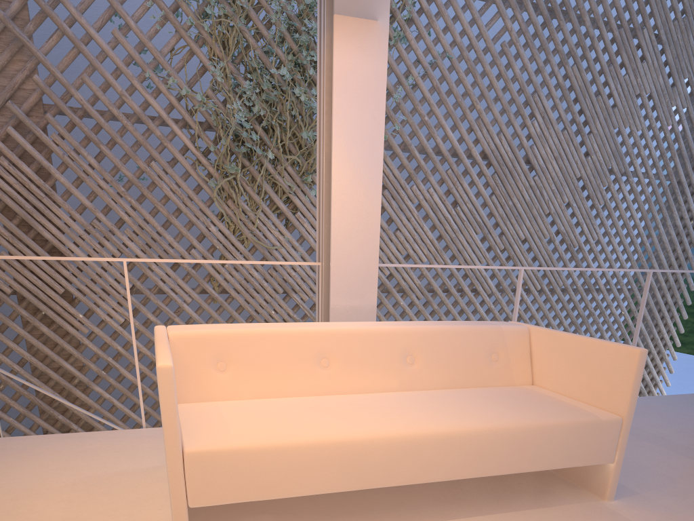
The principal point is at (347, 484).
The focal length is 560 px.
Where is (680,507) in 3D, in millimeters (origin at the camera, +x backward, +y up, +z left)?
(-1274, -52, -761)

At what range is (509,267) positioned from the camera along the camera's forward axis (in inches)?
75.1

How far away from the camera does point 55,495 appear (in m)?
1.25

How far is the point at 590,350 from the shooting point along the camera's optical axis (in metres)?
1.29

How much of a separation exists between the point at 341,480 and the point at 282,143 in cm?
251

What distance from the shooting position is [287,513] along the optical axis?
1195 millimetres

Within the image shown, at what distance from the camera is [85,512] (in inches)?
46.2

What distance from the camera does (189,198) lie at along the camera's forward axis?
9.33 feet

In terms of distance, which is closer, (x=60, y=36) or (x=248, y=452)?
(x=248, y=452)

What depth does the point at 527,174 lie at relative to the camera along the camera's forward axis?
3.52 m

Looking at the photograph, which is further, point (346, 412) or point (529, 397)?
point (529, 397)

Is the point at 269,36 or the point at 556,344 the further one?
the point at 269,36

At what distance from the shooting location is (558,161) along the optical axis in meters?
3.58

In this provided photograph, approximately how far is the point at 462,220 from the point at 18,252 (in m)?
2.46

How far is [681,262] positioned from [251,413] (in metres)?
4.57

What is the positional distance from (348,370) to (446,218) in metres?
2.54

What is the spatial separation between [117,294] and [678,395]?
2.66m

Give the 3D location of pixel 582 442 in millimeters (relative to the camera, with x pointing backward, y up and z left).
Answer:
(-1204, 91, -508)

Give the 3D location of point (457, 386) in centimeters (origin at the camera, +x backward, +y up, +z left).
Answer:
(-143, 25, -28)

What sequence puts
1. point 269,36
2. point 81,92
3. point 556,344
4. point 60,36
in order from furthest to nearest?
point 81,92 > point 269,36 > point 60,36 > point 556,344

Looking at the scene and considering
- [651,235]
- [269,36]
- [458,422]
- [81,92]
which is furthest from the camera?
[651,235]

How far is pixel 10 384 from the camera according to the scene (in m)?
2.76

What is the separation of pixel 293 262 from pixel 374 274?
25cm
